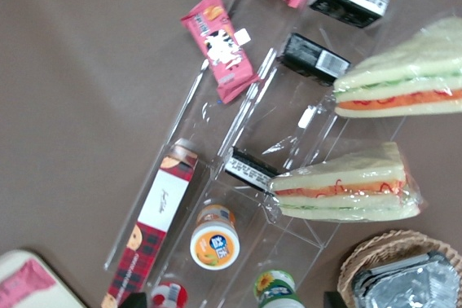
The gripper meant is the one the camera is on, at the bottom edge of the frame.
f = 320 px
In the tool frame, what's the up-or-down component of the offset to the sandwich seen at x=451, y=68 from the tool axis (centimeters)?
Answer: up: 13.8
How far must I translate sideways so my jaws align with the pink snack bar seen at x=208, y=22 (centimeters)?
Answer: left: 5.3
How far forward of the tool tip is the pink snack bar seen at x=208, y=22, along the tool axis (centimeters)? Digits only.
Answer: 26.1
